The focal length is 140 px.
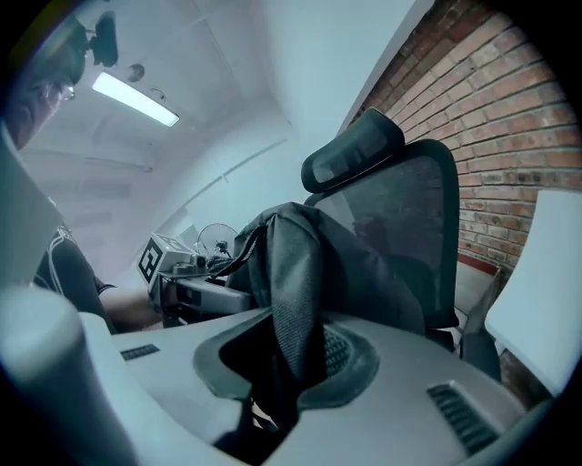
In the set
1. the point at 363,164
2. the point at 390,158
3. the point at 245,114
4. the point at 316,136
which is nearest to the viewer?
the point at 390,158

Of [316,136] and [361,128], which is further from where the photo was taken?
[316,136]

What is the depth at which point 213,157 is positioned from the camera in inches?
77.63

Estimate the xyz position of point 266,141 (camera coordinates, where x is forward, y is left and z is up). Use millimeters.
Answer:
(1945, 401, 1489)

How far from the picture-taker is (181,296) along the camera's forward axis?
15.6cm

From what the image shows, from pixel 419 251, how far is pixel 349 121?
1.10m

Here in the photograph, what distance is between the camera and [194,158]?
1962 mm

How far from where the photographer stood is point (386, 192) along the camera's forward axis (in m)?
0.33

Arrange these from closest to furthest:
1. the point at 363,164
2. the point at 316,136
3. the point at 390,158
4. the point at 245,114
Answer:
the point at 390,158 → the point at 363,164 → the point at 316,136 → the point at 245,114

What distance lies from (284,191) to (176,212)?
6.857ft

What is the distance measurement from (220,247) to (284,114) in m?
2.38

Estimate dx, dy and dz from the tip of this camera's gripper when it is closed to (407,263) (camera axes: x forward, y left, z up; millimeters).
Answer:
(200, -324, -27)

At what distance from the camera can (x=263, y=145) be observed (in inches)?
77.00

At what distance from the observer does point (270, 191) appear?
82.50 inches

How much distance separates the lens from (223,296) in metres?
0.15

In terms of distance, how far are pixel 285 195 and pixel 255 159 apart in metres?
0.76

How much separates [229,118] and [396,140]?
272.8cm

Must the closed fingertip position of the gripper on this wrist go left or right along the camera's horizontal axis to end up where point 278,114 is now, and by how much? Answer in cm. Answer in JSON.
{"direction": "left", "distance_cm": 21.1}

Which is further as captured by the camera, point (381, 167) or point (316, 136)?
point (316, 136)

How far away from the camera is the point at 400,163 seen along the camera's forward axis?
0.27m

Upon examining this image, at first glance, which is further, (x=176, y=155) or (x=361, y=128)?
(x=176, y=155)

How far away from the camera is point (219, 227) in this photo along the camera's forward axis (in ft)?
6.86

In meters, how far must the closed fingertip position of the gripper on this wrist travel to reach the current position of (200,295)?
0.12

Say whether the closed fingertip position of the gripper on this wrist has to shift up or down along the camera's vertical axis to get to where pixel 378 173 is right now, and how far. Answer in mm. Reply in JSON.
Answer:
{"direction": "up", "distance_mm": 224}

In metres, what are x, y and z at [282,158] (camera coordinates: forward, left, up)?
(2.003, 0.150, 1.189)

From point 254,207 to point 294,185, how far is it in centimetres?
72.4

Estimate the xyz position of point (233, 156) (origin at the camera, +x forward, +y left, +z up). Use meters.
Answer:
(1.980, 0.962, 1.284)
